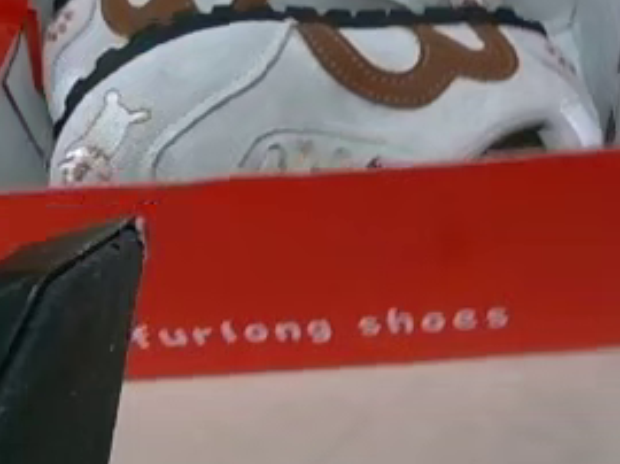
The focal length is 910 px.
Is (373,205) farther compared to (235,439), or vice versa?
(235,439)

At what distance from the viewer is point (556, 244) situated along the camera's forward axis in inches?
8.74

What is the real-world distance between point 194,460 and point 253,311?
45mm

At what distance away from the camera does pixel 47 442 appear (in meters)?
0.075

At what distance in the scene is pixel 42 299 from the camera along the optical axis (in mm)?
78

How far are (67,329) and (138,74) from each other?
0.587ft

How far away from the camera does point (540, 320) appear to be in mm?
245

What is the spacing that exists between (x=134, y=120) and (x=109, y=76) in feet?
0.061

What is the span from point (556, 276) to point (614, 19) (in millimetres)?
92

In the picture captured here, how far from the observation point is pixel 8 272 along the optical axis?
0.084 metres

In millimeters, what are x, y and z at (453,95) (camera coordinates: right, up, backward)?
(39, 37, -243)

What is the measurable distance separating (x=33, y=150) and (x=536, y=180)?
171 mm

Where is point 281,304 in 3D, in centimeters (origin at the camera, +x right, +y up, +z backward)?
(-0.7, -1.9, -24.5)

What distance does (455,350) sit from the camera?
0.256 meters

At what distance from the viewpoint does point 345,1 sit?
0.292 m

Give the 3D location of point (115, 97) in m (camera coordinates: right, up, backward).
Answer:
(-0.053, 0.037, -0.253)

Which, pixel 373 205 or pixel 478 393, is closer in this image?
pixel 373 205

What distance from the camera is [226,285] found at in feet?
0.790

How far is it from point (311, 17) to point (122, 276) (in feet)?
0.544

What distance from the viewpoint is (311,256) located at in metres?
0.230
